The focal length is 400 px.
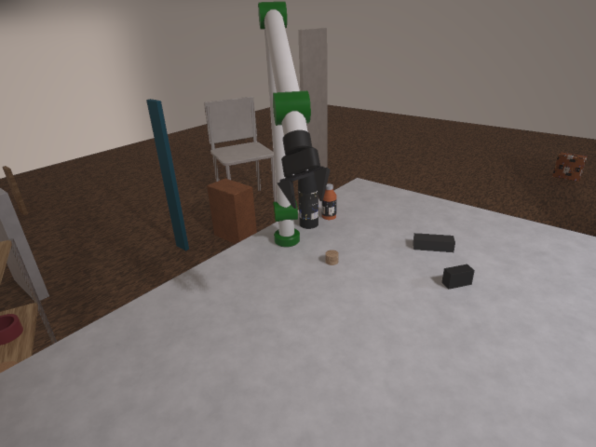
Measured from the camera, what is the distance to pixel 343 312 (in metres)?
1.123

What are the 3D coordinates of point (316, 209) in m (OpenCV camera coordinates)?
(0.069, -0.055, 1.535)

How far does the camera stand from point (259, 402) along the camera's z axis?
87.2 cm

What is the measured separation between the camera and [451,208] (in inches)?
66.01

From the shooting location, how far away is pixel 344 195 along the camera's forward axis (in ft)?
6.020

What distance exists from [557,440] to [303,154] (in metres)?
0.756

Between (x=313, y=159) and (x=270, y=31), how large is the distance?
46.2 cm

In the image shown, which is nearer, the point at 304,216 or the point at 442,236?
the point at 442,236

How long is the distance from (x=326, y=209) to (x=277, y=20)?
0.720 metres

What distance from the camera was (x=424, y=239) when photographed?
1379mm

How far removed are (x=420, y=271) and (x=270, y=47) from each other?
80.5 cm

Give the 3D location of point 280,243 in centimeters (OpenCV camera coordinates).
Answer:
(-6.2, 7.2, 144.0)

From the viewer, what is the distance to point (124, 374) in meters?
0.954

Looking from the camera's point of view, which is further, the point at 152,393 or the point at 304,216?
the point at 304,216

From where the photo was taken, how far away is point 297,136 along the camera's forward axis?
2.864 feet

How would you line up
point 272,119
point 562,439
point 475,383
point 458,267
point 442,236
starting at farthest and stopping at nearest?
point 442,236 → point 272,119 → point 458,267 → point 475,383 → point 562,439

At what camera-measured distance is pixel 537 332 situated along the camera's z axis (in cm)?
102.6
